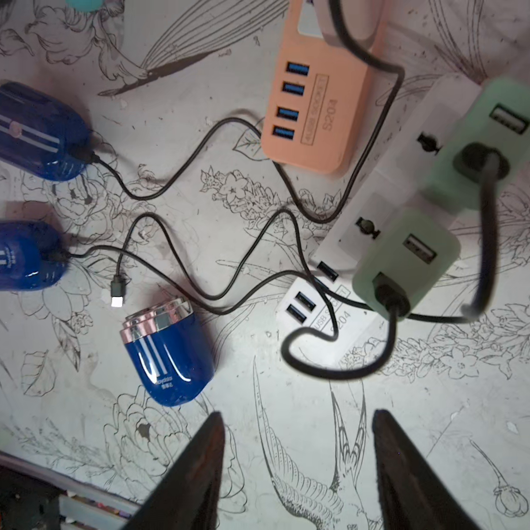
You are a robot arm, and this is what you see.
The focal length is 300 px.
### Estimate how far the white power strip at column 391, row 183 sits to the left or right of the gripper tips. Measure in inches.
Right by 1.9 in.

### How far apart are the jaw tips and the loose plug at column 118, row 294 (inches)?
8.2 in.

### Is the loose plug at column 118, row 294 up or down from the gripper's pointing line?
Down.

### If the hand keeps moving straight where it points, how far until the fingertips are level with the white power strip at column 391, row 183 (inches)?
3.8 in.

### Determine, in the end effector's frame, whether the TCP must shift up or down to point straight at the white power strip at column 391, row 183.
Up.

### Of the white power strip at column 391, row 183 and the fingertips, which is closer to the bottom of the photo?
The fingertips.

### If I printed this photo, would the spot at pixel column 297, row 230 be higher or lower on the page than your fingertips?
Higher.

